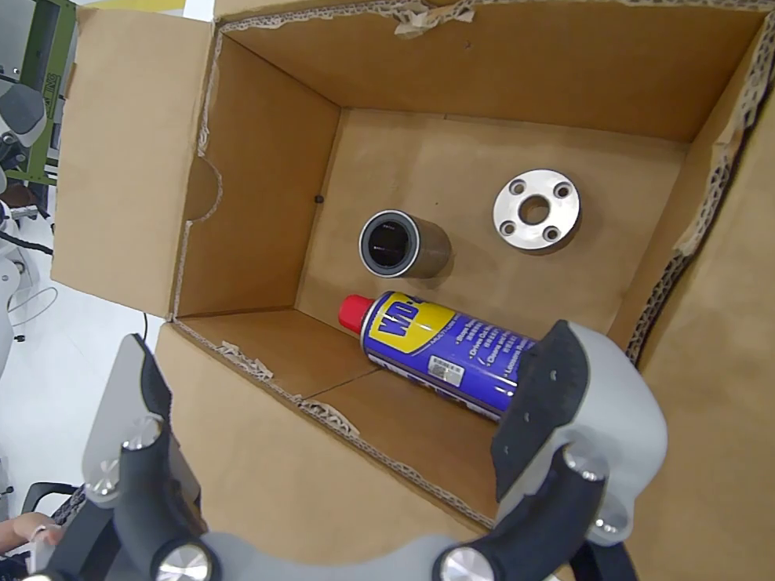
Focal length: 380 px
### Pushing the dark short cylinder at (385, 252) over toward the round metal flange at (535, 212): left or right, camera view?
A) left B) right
B) right

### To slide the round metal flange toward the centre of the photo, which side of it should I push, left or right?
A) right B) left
A) right

